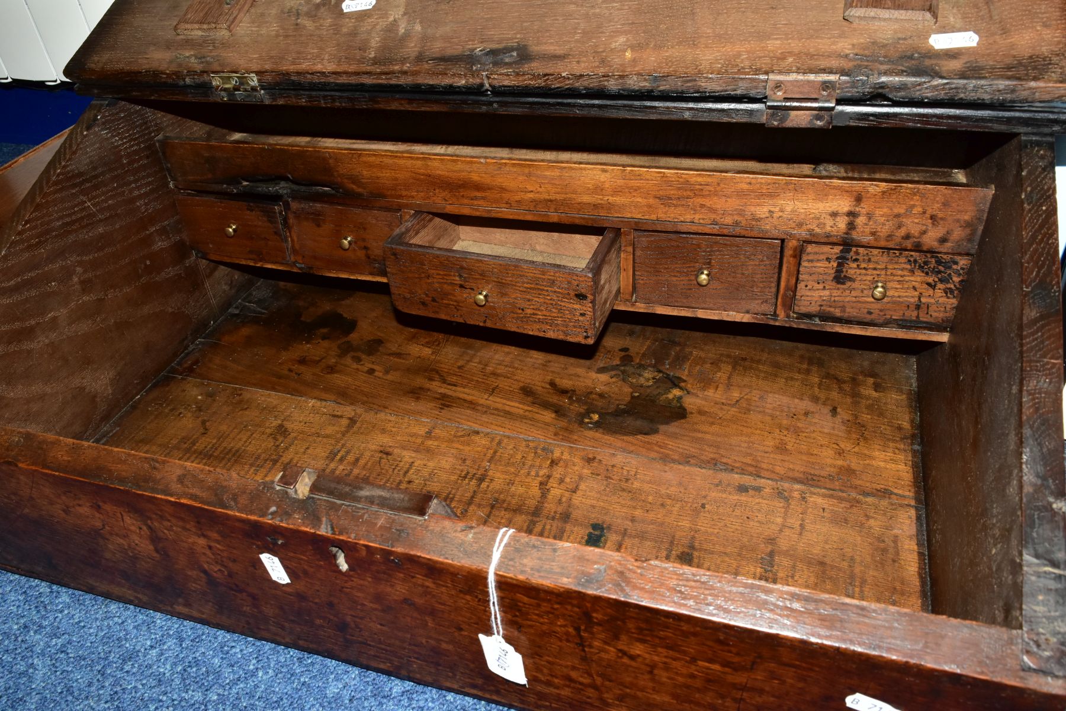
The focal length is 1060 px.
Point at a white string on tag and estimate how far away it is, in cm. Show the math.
Position in the image: (495, 641)
Opposite edges: (500, 529), (504, 678)
Apparent size = √((504 − 500)² + (678 − 529)²) = 149 px
Actual size ≈ 10.8 cm
Distance = focal length × actual size ÷ apparent size = 1060 × 10.8 ÷ 149 = 76.8 cm
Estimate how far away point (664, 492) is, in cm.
90.8
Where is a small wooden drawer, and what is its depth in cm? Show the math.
Position in the image: (506, 273)
Opposite edges: (385, 260), (617, 286)
Apparent size = √((617 − 385)² + (286 − 260)²) = 233 px
Actual size ≈ 20.2 cm
Distance = focal length × actual size ÷ apparent size = 1060 × 20.2 ÷ 233 = 91.9 cm
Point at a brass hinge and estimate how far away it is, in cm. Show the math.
Position in the image: (800, 101)
Opposite edges: (767, 102), (836, 97)
Apparent size = √((836 − 767)² + (102 − 97)²) = 69 px
Actual size ≈ 5.2 cm
Distance = focal length × actual size ÷ apparent size = 1060 × 5.2 ÷ 69 = 79.9 cm
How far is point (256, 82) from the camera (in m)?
0.914
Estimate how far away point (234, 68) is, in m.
0.920
